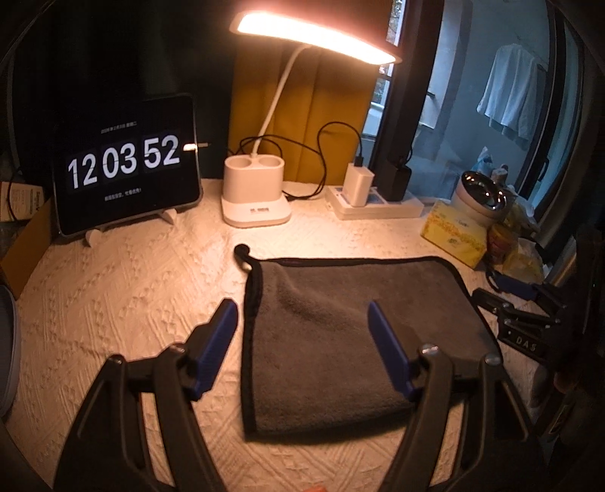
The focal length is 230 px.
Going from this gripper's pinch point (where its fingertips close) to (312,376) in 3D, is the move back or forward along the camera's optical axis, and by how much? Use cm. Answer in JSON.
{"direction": "forward", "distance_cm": 3.6}

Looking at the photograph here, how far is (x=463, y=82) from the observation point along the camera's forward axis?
1358mm

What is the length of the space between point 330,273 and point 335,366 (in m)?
0.116

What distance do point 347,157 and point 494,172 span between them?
0.354 metres

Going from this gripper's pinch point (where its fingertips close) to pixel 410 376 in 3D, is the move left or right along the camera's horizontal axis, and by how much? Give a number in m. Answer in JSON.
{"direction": "right", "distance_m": 0.039}

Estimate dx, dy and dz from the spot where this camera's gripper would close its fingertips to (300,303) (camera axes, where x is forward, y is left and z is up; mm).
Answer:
(89, 0, -22)

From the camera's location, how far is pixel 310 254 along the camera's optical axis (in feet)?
0.987

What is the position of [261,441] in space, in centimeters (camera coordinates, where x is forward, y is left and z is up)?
(12.9, 3.0, -15.2)

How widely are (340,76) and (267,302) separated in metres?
0.334

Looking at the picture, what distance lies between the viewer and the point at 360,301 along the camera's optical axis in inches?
9.55

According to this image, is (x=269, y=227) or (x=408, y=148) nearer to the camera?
(x=269, y=227)

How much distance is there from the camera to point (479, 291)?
0.615ft

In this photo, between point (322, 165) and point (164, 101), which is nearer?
point (164, 101)

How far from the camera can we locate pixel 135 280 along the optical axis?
0.712 ft

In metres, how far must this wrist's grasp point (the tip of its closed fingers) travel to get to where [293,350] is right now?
0.081

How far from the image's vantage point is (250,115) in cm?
32.7

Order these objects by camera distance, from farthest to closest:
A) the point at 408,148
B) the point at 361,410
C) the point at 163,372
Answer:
1. the point at 408,148
2. the point at 361,410
3. the point at 163,372

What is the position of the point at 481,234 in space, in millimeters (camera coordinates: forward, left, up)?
(314, -317, 18)

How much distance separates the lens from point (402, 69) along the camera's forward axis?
1.249 feet

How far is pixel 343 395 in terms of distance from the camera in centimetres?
14.9

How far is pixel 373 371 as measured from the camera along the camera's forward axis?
0.175 m

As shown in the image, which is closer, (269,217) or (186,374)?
(186,374)

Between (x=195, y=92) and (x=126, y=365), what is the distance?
0.377 m

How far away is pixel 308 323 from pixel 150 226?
0.262 m

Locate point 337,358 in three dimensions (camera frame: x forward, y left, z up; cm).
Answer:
(18.5, -3.3, -10.1)

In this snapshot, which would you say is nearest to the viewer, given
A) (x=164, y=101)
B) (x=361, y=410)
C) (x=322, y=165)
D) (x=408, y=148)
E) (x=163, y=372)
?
(x=163, y=372)

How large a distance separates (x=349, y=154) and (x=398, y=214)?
0.142 metres
